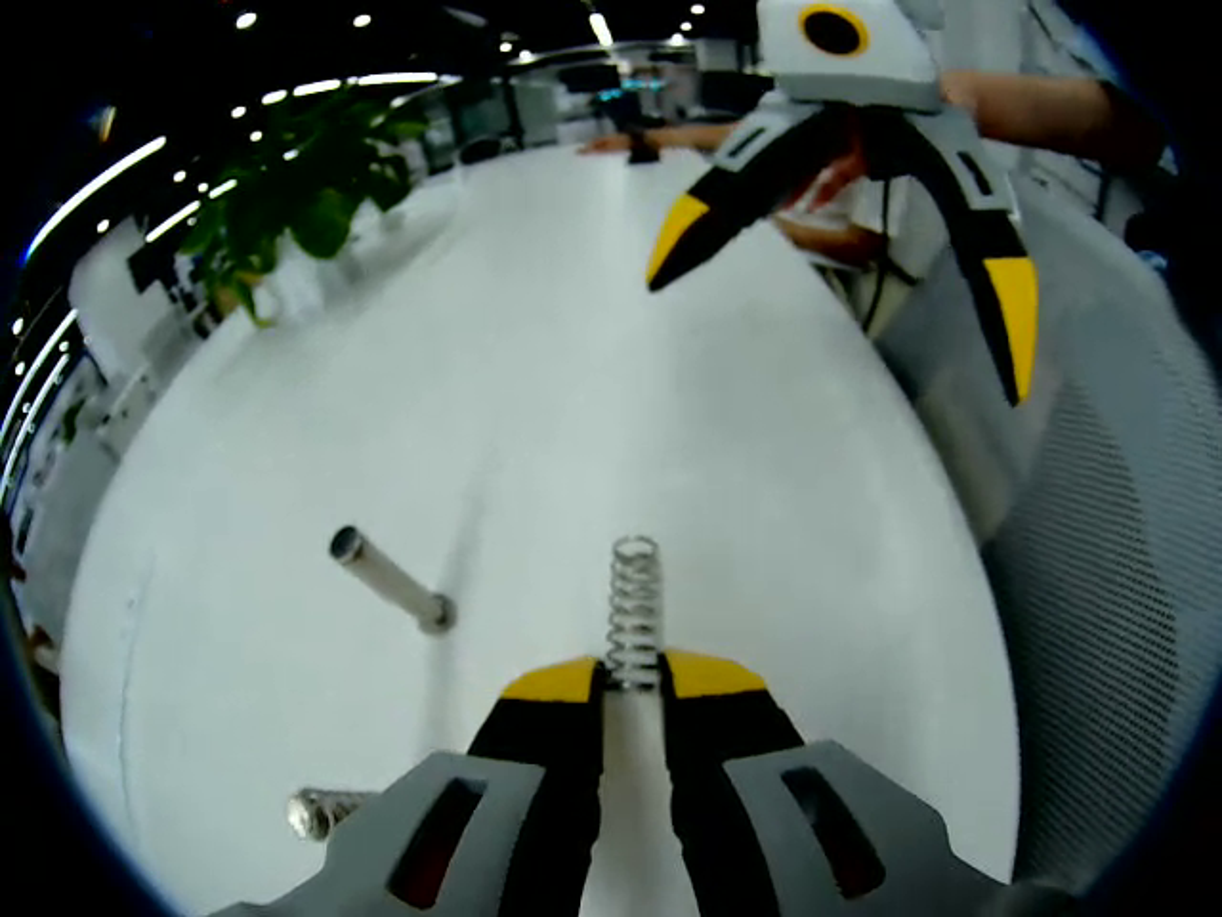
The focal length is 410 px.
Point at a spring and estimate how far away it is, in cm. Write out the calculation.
Pixel: (634, 639)
Opposite edges: (609, 612), (659, 613)
Apparent size = √((659 − 609)² + (613 − 612)²) = 50 px
Actual size ≈ 1.6 cm
Depth = focal length × actual size ÷ apparent size = 410 × 1.6 ÷ 50 = 13.1 cm
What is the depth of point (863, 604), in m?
0.120
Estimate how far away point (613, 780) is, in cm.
9.6
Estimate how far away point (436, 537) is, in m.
0.156
